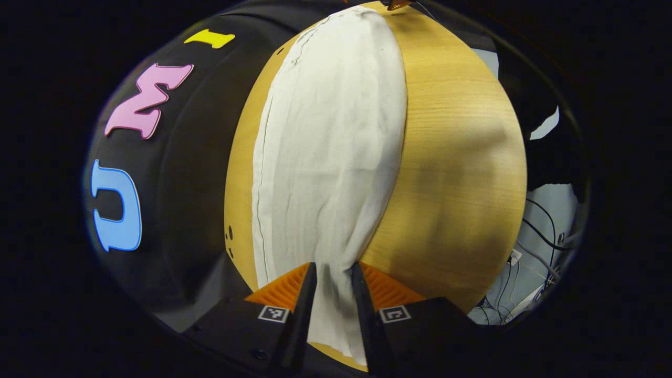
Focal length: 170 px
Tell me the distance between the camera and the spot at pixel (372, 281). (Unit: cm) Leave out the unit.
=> 10.1
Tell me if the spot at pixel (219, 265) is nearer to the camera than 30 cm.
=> no
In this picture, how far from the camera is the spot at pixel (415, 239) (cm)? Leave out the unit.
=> 10.4
